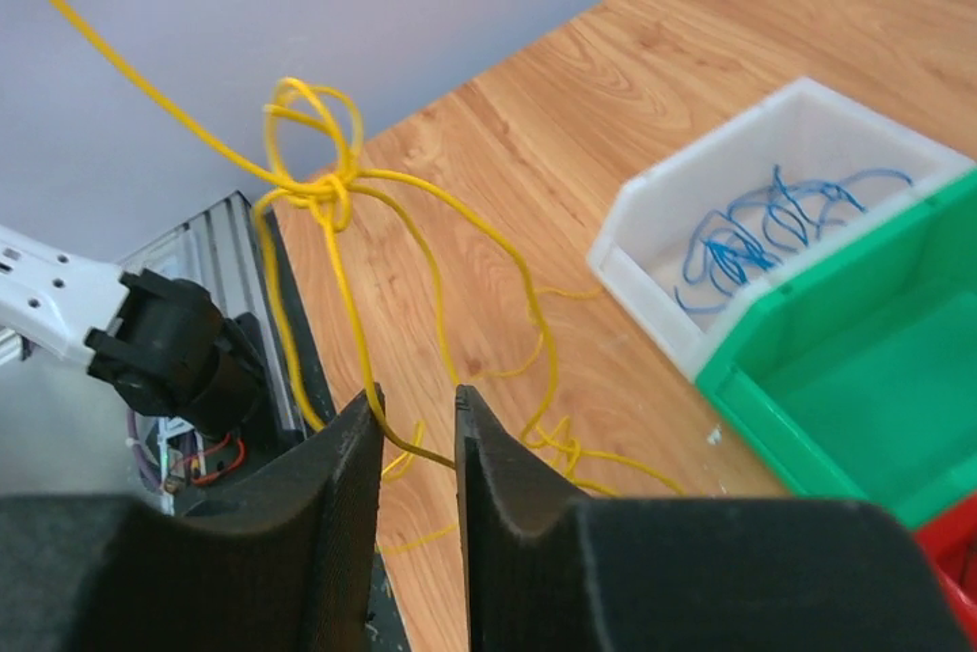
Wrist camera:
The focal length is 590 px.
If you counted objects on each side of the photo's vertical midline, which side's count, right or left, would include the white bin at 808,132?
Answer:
right
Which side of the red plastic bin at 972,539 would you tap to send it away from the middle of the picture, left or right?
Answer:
left
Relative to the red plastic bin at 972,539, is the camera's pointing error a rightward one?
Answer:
no
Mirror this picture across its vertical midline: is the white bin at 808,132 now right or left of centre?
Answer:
left
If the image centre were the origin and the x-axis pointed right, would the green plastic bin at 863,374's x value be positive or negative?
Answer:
positive
